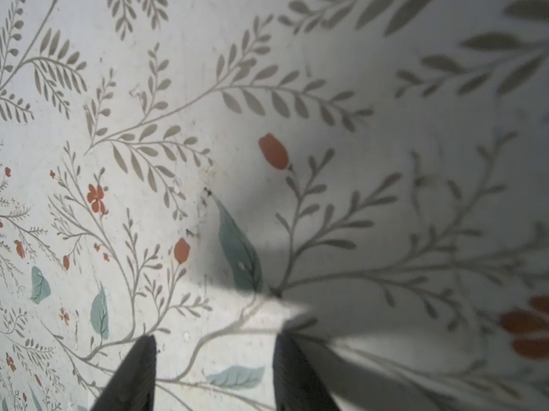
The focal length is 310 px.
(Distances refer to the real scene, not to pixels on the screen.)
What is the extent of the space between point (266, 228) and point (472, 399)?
5.7 cm

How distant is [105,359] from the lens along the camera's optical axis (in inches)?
6.08

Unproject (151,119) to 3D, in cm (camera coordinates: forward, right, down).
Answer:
(9.7, -4.1, -2.7)

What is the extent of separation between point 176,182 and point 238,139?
0.029 metres

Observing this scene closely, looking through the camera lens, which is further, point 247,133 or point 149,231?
point 149,231

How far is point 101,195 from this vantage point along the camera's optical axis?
0.119 meters

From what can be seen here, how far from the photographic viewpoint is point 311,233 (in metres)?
0.086

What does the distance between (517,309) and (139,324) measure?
0.125 m

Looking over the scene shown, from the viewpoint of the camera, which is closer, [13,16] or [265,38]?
[265,38]

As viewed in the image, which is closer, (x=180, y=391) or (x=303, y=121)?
(x=303, y=121)

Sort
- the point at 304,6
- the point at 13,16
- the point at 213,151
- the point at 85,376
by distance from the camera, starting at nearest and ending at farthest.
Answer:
the point at 304,6 → the point at 213,151 → the point at 13,16 → the point at 85,376

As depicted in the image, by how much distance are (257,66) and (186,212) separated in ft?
0.165

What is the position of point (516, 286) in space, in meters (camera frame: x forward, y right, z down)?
(0.072, 0.046, 0.014)

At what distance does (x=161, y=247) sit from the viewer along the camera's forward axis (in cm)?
11.2

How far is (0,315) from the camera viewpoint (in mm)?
215

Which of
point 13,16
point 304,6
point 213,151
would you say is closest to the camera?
point 304,6

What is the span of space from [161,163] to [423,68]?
0.077 metres

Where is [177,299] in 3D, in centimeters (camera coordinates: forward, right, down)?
(11.7, -3.8, 3.3)

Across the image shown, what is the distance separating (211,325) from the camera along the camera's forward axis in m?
0.112

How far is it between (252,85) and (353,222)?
41mm

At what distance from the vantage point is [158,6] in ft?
0.272

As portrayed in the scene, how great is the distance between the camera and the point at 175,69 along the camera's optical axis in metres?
0.087

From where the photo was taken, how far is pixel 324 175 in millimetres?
80
